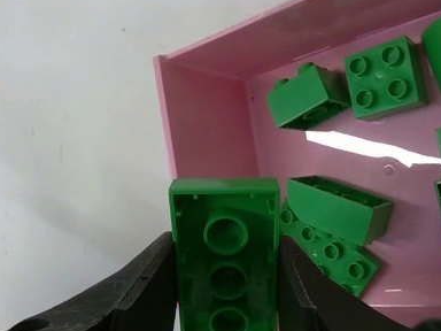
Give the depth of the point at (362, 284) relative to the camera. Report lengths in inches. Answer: 9.0 in.
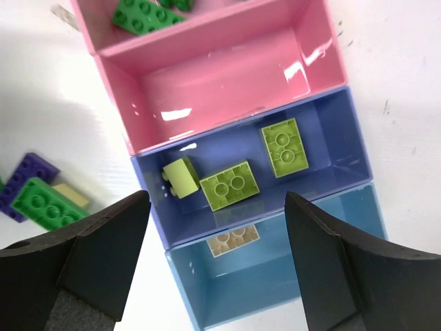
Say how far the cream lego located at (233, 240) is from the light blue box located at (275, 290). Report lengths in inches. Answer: That's roughly 2.2 in.
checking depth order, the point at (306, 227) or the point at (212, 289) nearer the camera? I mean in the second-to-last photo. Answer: The point at (212, 289) is the nearer one.
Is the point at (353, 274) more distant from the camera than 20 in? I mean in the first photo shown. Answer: No.
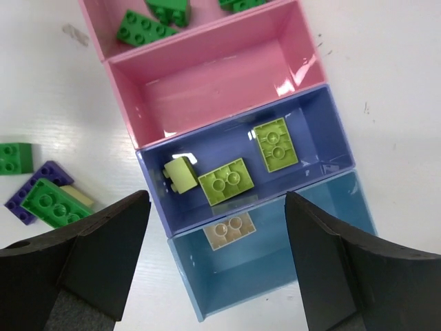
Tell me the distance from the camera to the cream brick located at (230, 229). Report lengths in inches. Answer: It's about 10.6 in away.
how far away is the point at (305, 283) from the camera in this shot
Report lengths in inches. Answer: Roughly 4.3 in from the viewpoint.
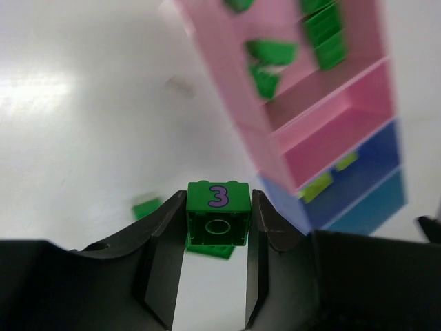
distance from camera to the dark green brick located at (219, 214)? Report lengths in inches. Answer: I'd estimate 5.1 in.
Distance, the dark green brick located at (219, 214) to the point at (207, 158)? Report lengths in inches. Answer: It comes to 7.4 in.
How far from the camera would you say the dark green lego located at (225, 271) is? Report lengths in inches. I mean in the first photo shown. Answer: It's roughly 5.4 in from the lens.
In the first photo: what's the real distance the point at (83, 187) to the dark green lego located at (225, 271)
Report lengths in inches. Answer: Roughly 10.8 in.
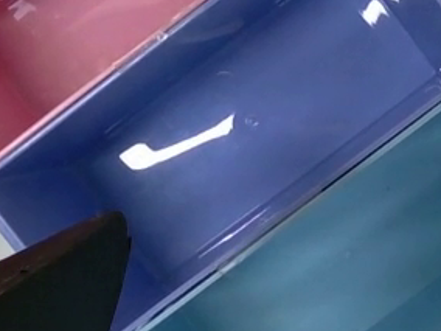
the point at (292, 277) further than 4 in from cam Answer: Yes.
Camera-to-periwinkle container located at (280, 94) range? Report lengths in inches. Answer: 10.7 in.
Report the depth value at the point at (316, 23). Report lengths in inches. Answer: Roughly 10.5 in from the viewpoint.
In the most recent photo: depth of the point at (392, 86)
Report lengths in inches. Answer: The depth is 10.3 in.
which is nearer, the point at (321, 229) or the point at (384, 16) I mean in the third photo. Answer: It's the point at (321, 229).
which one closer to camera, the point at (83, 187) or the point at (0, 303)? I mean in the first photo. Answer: That would be the point at (83, 187).
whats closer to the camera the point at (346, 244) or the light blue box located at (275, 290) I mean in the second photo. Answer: Pretty sure it's the point at (346, 244).
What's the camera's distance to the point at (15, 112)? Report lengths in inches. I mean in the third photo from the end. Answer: I'd estimate 10.9 in.
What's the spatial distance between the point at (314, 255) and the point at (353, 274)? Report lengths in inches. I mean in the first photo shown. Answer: Close to 0.9 in.
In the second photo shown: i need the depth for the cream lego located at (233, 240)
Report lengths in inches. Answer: Roughly 10.0 in from the viewpoint.
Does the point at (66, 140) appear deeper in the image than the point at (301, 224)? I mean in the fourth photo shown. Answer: No.
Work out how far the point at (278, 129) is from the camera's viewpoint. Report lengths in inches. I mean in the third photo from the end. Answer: Around 10.8 in.
